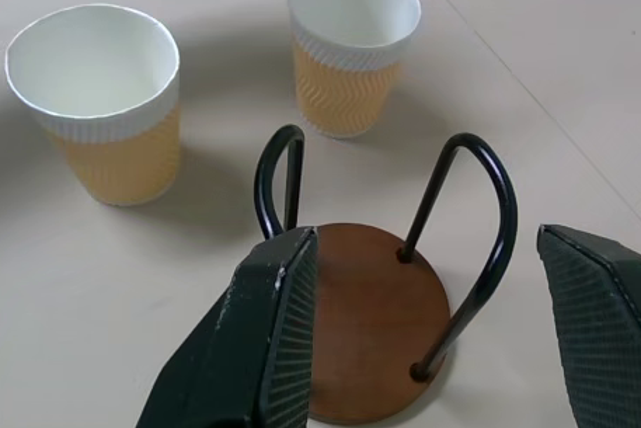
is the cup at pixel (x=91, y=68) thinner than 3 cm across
no
